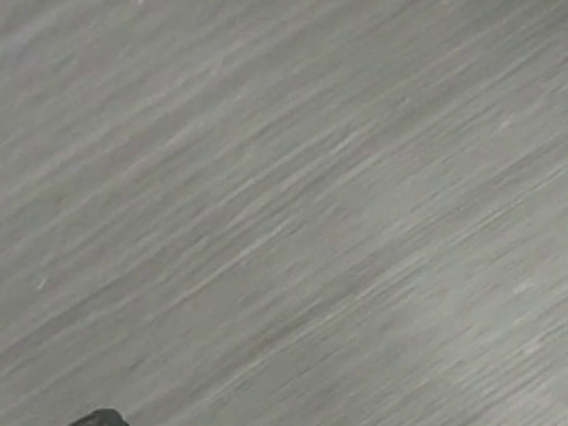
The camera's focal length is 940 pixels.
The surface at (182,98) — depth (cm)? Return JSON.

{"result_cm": 36.7}

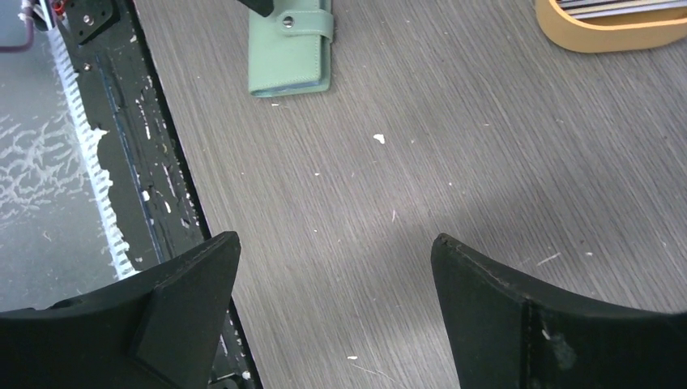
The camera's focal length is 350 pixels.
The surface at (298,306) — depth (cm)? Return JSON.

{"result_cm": 31.1}

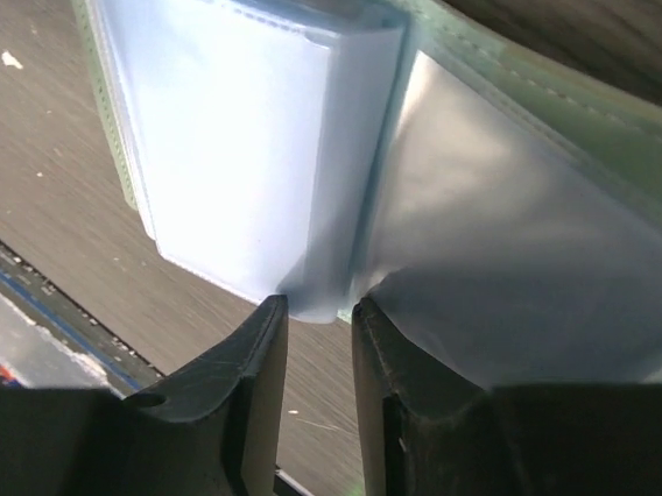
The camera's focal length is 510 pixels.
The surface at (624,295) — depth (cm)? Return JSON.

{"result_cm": 9.6}

